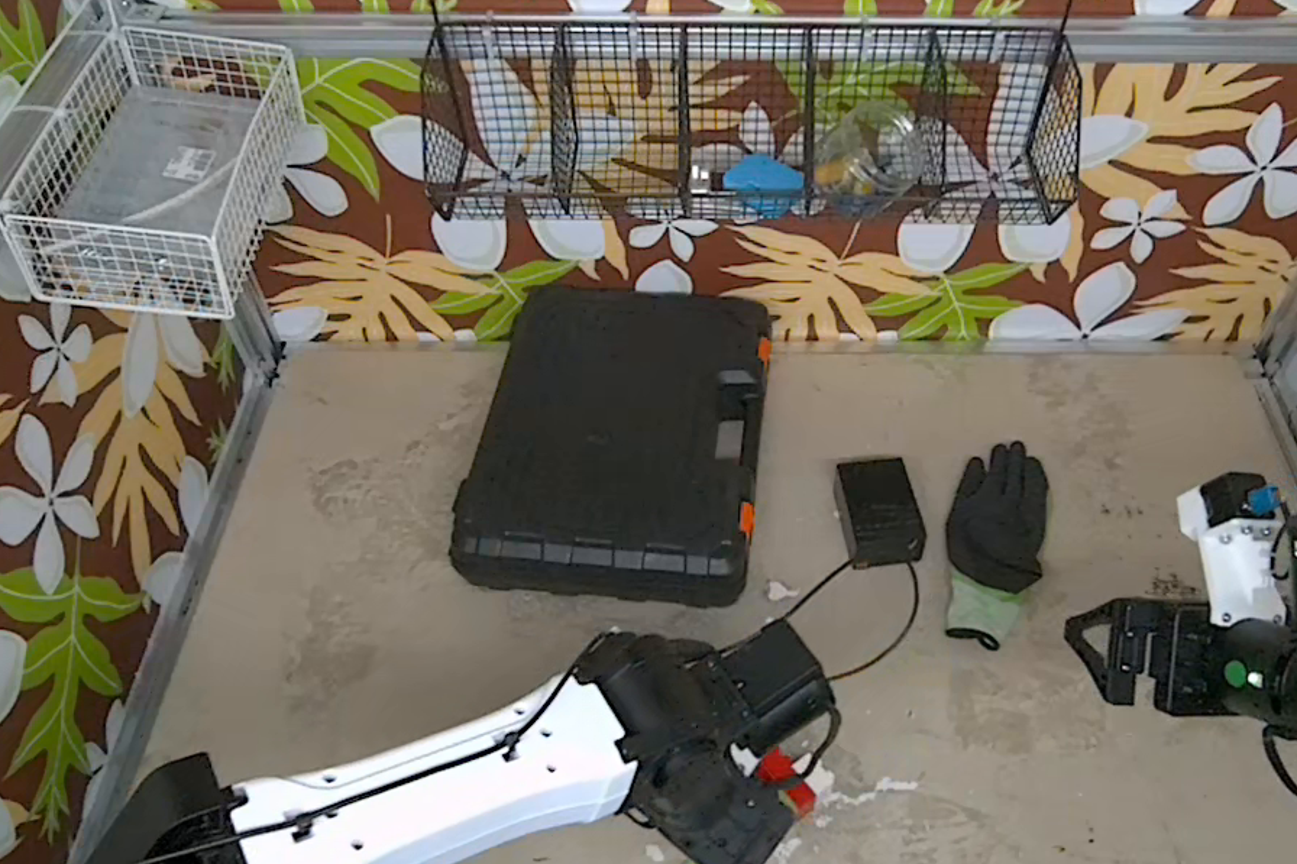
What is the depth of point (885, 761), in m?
0.92
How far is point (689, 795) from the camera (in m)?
0.57
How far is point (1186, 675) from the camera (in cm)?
62.7
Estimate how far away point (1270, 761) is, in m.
0.61
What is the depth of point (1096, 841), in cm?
87.9
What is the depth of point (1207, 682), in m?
0.63
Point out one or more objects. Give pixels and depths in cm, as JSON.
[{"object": "small black battery box", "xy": [883, 527], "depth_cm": 101.3}, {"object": "black green work glove", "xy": [996, 526], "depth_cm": 105.9}]
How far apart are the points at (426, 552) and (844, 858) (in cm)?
49.3
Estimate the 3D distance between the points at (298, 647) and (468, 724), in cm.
55.3
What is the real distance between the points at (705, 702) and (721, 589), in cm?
41.0
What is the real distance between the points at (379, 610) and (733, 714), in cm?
53.8
